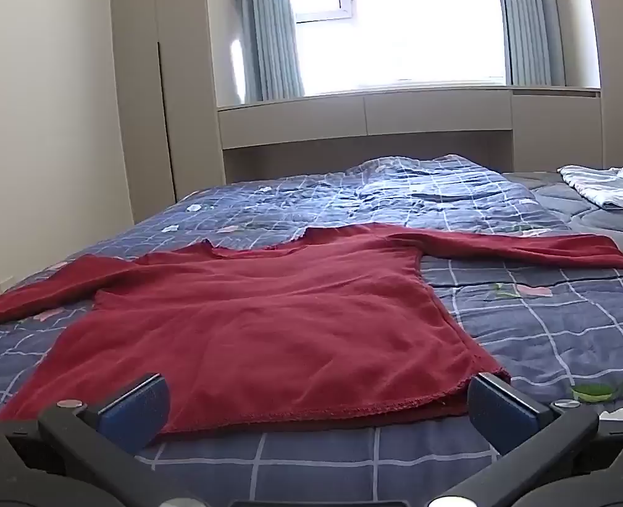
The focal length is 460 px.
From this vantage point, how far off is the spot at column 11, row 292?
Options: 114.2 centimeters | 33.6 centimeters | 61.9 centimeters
61.9 centimeters
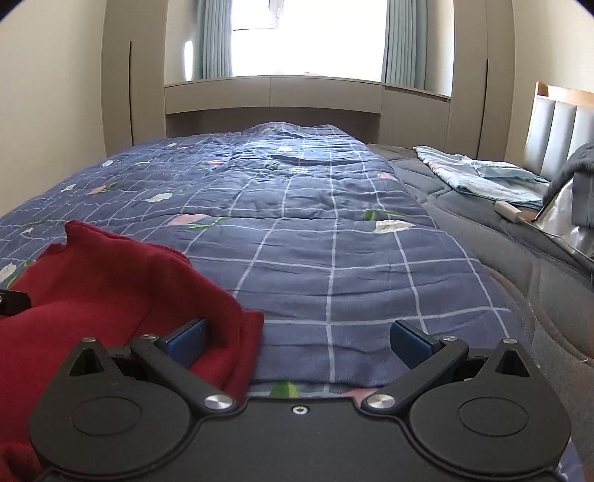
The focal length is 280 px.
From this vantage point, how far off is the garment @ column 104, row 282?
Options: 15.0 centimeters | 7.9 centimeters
15.0 centimeters
